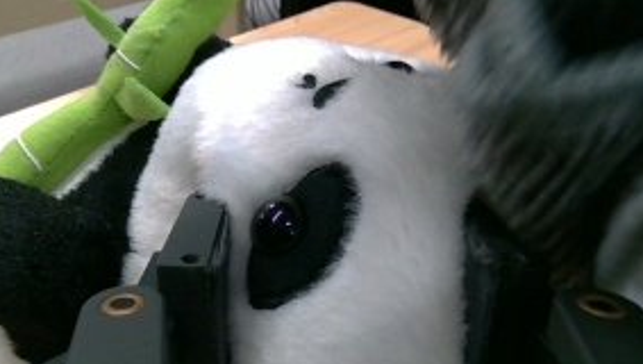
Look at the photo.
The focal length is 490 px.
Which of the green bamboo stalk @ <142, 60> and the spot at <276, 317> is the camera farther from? the green bamboo stalk @ <142, 60>
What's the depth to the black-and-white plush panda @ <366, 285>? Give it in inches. approximately 3.3 in
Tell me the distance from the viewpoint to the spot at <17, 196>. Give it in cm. approximately 9.1 cm
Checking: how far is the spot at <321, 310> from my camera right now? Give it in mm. approximately 82 mm
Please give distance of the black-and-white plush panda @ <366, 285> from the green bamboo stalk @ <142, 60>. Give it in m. approximately 0.074 m
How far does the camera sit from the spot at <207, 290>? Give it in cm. approximately 7.3 cm
